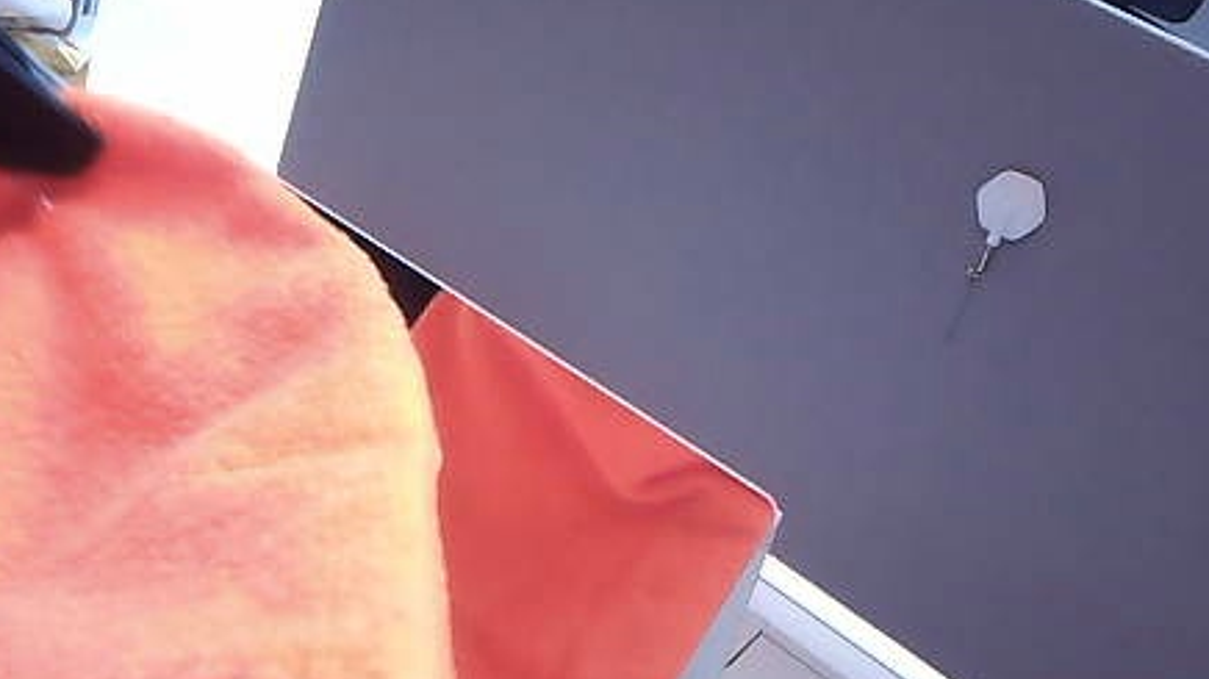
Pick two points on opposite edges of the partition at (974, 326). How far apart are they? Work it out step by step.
Physical span ≈ 31.6 cm
Opposite edges: (801, 572), (1175, 42)
Span in pixels = √((1175 - 801)² + (572 - 42)²) = 649 px
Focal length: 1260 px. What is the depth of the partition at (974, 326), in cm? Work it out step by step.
Distance from the camera = focal length × physical span / span in pixels = 1260 × 31.6 / 649 = 61.3 cm
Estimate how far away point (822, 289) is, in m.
0.636
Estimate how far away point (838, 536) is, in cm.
66.6
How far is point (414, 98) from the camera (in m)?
0.737
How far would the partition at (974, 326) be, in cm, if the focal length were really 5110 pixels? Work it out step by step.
Distance from the camera = focal length × physical span / span in pixels = 5110 × 31.6 / 649 = 248.8 cm
